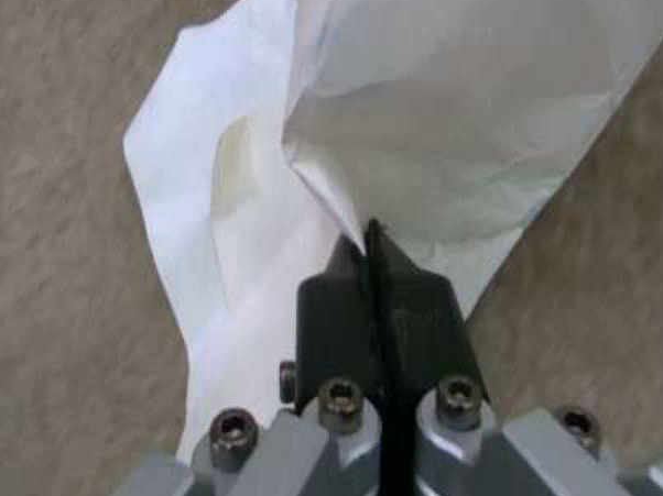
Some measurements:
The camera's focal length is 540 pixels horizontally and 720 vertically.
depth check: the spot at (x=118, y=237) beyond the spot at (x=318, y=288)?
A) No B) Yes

B

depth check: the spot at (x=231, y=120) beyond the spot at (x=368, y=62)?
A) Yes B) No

A

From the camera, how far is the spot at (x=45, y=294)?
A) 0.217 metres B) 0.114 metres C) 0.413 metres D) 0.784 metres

A

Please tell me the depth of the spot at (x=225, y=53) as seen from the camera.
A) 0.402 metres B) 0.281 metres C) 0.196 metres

C

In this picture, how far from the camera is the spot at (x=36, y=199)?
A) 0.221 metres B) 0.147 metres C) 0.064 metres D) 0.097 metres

A

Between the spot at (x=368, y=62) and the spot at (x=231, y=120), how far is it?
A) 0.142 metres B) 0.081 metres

B

